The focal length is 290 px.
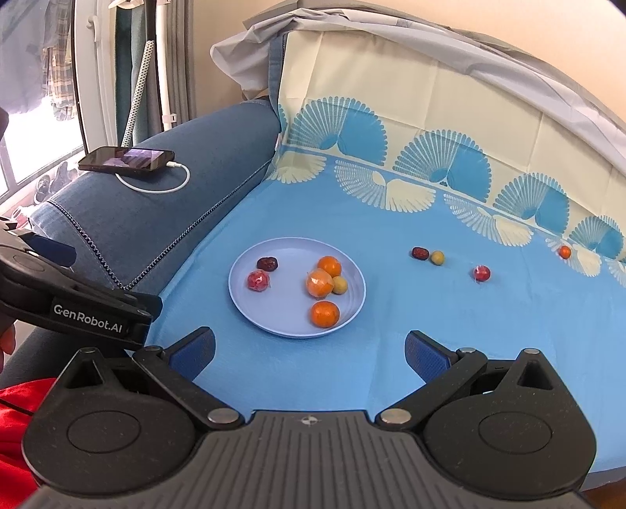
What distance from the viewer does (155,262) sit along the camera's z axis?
384 mm

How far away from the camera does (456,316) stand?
1.391 ft

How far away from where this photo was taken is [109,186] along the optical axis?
13.13 inches

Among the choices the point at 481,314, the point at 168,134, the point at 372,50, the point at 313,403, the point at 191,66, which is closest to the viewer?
the point at 313,403

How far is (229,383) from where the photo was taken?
12.52 inches

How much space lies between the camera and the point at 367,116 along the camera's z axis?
679mm

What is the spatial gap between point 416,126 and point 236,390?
0.707 metres

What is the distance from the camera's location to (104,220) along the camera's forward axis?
0.306 meters

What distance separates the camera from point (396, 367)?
0.352 m

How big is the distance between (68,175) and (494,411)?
8.987ft

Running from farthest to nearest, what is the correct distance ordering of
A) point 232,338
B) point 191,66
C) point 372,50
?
1. point 191,66
2. point 372,50
3. point 232,338

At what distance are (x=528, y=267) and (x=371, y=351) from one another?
0.458m

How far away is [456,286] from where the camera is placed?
0.477m

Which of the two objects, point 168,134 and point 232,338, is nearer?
point 232,338

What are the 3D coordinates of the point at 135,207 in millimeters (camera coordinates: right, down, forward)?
(-241, -76, 345)

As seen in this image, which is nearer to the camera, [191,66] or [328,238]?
[328,238]

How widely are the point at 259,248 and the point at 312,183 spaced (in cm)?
30.6

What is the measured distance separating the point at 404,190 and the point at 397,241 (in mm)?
213

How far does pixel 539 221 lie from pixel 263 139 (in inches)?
31.60

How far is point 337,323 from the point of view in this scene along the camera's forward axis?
38.6 cm

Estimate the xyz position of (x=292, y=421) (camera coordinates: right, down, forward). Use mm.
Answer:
(-4, 34, 56)

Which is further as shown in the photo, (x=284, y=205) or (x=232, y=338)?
(x=284, y=205)

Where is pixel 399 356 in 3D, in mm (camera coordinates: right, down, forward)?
(118, 124, 365)
